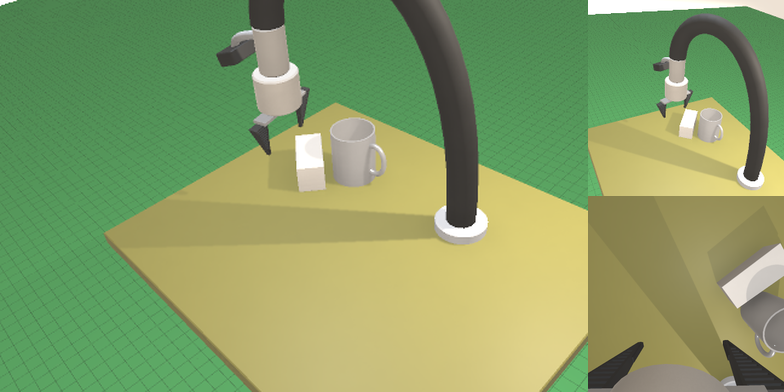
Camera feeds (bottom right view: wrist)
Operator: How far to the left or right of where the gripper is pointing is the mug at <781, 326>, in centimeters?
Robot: 19.8 centimeters right.
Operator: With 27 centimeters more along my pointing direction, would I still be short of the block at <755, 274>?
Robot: No.
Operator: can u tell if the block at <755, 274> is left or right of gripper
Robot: Right.
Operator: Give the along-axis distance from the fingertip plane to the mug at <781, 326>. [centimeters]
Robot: Roughly 13.4 centimeters.
